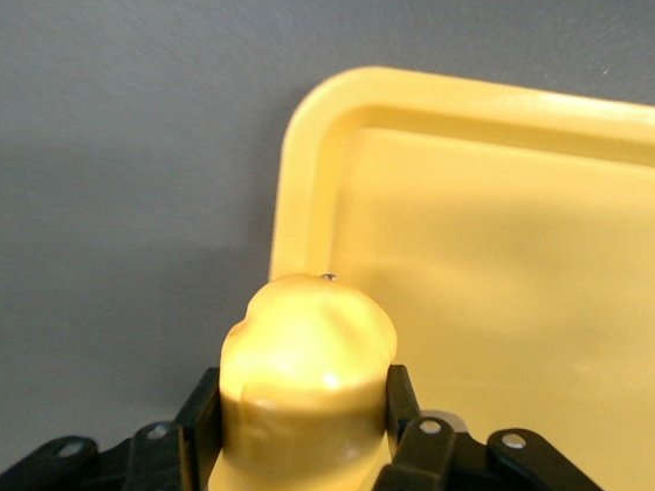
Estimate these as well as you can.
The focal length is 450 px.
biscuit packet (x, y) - can't see any biscuit packet
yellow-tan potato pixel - (305, 350)
